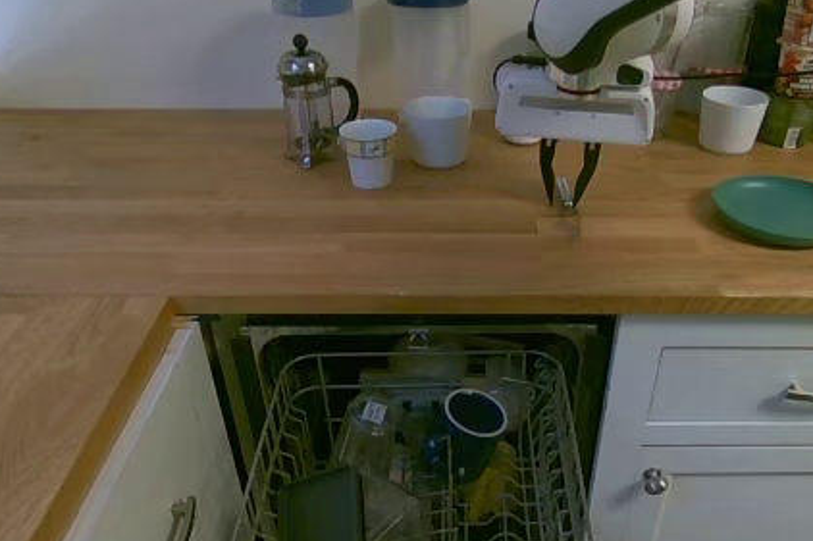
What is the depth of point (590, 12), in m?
0.727
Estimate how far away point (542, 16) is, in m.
0.767
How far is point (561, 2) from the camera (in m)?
0.744
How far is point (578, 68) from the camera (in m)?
0.777
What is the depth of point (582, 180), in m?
1.013
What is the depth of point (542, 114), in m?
0.959
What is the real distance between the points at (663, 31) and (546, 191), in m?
0.282
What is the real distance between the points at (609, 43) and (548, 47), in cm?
6.2
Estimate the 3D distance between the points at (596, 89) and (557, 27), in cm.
18.3
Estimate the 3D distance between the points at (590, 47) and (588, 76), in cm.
15.2
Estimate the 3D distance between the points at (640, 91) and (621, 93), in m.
0.023
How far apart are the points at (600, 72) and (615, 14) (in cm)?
18.7
